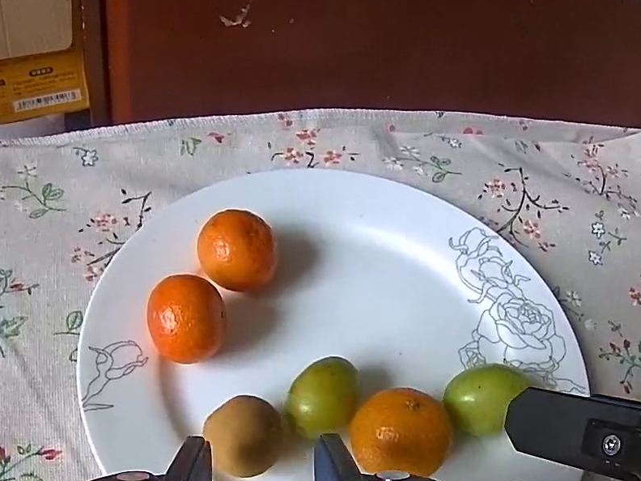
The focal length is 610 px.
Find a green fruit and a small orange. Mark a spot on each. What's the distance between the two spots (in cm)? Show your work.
Green fruit: at (477, 397), depth ≈ 20.7 cm
Small orange: at (185, 306), depth ≈ 21.3 cm
Gap across the image ≈ 11.0 cm
Depth gap = 21.3 - 20.7 = 0.6 cm
Straight-line distance = √(gap across the image² + depth gap²) = √(11.0² + 0.6²) = 11.0 cm
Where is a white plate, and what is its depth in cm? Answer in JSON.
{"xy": [392, 281], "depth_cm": 26.9}
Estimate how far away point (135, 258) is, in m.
0.249
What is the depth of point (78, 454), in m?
0.209
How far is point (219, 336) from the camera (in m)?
0.223
